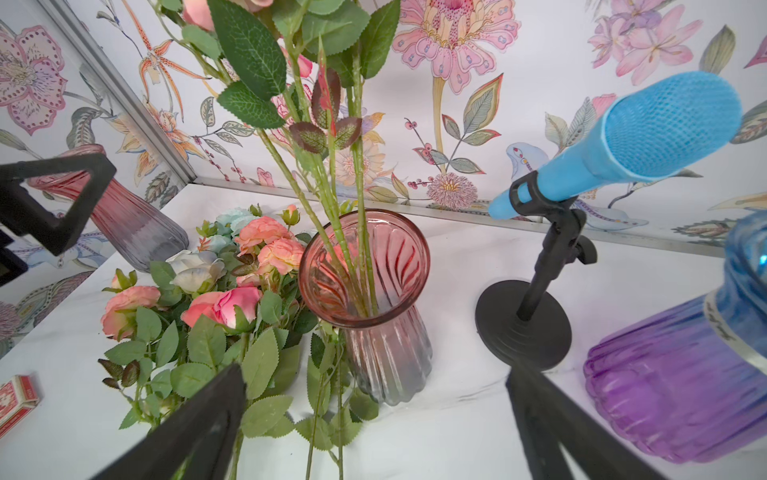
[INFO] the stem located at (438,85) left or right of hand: right
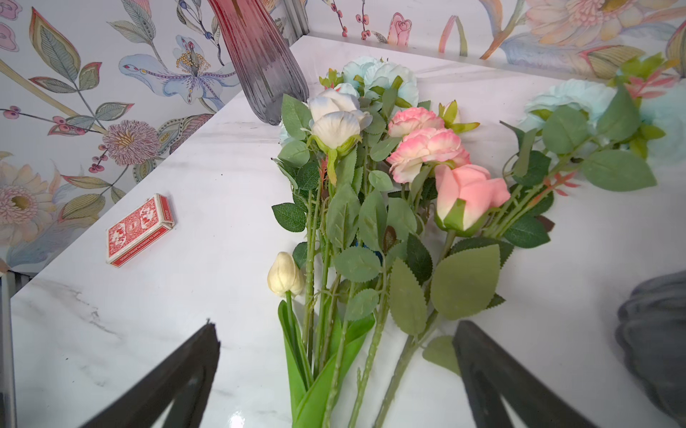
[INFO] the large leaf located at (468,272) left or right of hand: right
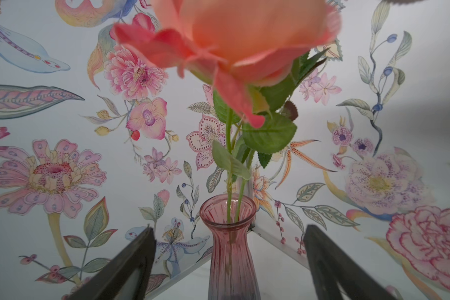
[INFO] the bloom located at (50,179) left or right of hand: left
